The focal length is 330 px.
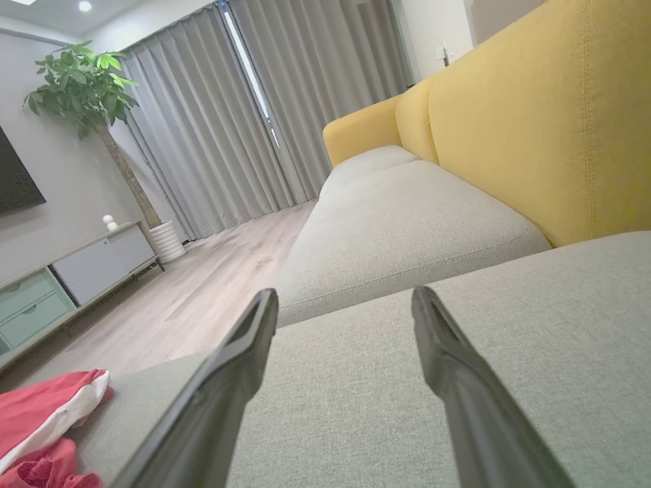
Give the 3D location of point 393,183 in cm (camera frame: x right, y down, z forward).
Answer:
(23.2, -20.4, 114.5)

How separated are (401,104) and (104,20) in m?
3.187

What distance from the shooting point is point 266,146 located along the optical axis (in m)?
3.703

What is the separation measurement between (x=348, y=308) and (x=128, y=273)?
2.686 meters

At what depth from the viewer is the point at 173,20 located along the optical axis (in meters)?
3.371

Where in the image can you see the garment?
(8, 423)

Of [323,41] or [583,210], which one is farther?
[323,41]

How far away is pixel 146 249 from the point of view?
2.931 meters

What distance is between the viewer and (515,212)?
651mm

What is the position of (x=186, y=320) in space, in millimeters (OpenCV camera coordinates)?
(-720, 397, 1735)

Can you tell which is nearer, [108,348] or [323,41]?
[108,348]

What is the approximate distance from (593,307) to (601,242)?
17.5cm

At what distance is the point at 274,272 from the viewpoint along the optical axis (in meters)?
1.934

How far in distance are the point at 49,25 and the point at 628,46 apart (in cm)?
432.1

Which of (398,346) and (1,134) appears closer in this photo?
(398,346)

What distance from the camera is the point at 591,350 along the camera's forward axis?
24.0cm

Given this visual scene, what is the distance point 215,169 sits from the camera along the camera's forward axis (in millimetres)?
3846

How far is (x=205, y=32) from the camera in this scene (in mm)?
3427

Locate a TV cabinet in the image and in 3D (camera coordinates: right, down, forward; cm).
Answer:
[28,299], at (-170.5, 31.7, 192.6)
